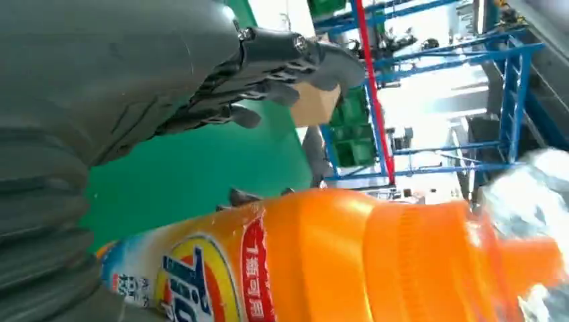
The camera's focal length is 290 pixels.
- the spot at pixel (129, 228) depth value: 37 cm
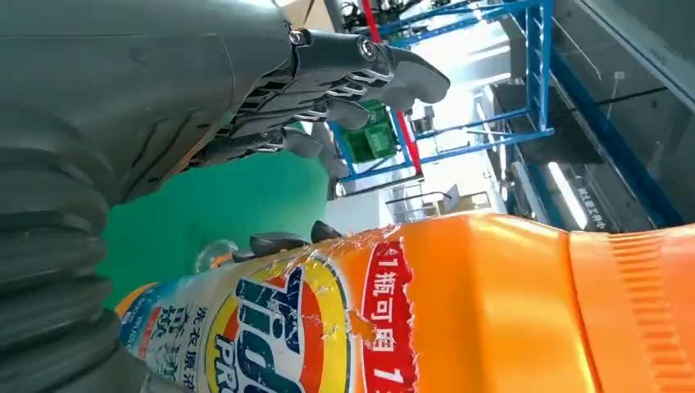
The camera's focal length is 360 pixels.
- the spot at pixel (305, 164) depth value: 92 cm
